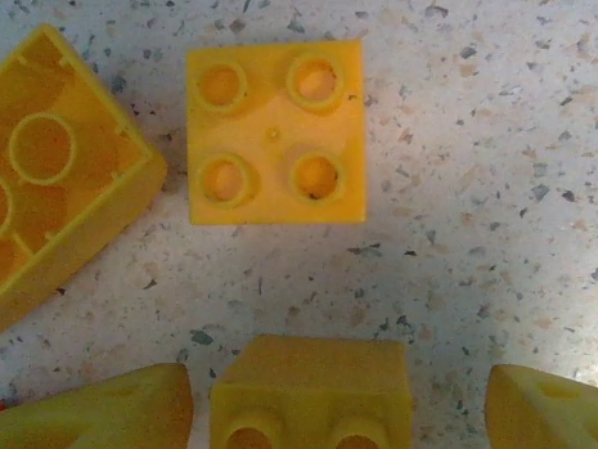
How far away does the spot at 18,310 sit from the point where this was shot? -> about 106 millimetres
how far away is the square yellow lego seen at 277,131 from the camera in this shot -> about 86 millimetres
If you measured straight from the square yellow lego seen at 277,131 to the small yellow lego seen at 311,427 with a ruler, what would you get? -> about 48 millimetres
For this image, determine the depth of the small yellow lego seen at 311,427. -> about 77 millimetres
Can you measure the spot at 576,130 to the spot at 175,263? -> about 88 millimetres
